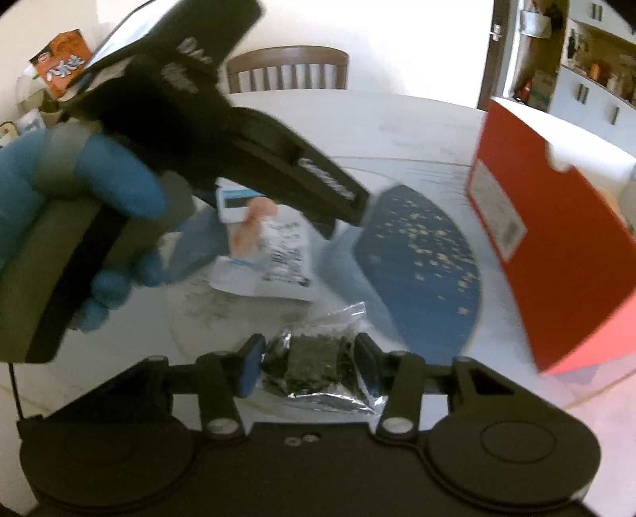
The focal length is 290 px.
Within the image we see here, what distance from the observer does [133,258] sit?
118mm

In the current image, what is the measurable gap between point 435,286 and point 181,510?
0.653ft

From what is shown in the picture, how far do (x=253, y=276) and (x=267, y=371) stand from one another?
0.08m

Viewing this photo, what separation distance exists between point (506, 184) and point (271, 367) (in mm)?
219

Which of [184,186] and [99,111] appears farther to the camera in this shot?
[184,186]

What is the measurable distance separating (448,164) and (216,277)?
0.29 metres

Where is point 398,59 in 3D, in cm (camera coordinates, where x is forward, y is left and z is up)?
(91.6, -34.6, 84.5)

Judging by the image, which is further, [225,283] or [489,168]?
[489,168]

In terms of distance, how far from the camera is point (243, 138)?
0.11 m

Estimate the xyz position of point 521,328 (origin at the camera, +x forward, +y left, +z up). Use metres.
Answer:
(0.171, -0.151, -0.040)

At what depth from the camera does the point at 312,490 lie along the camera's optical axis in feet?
0.13

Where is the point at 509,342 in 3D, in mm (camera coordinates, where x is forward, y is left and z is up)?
(165, -135, -48)

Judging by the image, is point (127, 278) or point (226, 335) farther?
point (226, 335)

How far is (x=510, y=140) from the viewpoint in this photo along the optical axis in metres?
0.18

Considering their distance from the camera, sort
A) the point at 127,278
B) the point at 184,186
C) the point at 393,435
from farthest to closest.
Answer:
the point at 184,186 → the point at 127,278 → the point at 393,435

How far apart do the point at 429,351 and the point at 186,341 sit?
15.1 cm

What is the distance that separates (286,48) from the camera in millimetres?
847

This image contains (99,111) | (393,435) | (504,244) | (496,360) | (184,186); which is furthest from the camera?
(504,244)

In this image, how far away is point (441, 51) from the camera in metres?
0.86

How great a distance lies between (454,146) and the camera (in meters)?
0.35

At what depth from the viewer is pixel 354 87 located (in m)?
1.03

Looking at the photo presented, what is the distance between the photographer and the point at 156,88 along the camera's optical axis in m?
0.07

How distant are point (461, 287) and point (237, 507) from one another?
7.98 inches
